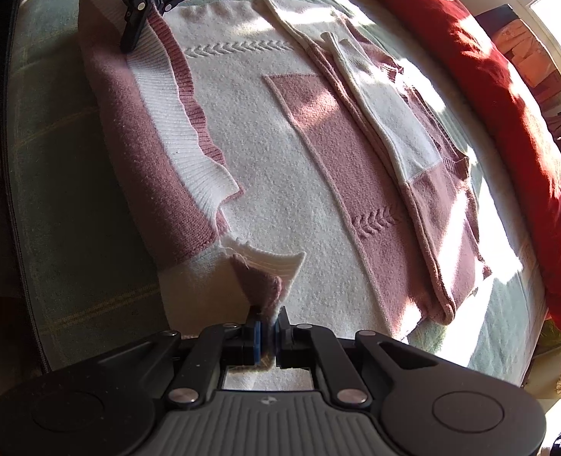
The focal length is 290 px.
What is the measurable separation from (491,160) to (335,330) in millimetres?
524

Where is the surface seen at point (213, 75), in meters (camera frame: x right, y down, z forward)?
(-0.062, -0.146, 0.240)

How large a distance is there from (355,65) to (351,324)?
0.31 meters

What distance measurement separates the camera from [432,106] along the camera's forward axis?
415 millimetres

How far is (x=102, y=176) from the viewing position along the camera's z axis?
18.2 cm

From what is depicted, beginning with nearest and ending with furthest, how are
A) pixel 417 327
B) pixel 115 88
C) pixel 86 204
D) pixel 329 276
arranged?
pixel 115 88, pixel 86 204, pixel 329 276, pixel 417 327

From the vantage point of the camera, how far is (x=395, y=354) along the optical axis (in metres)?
0.07

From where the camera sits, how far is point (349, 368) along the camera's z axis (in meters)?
0.07

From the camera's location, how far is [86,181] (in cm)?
17.7

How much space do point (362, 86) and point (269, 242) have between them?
23.2cm

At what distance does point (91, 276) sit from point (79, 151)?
0.330 ft

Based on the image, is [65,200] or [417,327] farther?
[417,327]

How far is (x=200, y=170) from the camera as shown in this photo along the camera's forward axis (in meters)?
0.17

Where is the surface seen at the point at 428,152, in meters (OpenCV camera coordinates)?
(0.186, -0.097, 0.315)

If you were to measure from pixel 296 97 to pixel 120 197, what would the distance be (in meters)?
0.19

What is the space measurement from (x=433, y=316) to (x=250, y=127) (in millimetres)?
257

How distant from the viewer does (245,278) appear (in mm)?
140

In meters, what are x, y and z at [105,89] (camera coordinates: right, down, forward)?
(-0.119, -0.099, 0.153)

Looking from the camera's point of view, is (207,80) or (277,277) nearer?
(277,277)

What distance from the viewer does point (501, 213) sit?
0.43 m

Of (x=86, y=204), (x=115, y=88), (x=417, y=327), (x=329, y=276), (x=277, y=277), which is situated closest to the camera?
(x=277, y=277)

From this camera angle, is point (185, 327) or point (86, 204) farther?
point (86, 204)

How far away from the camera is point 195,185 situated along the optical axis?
0.16 meters
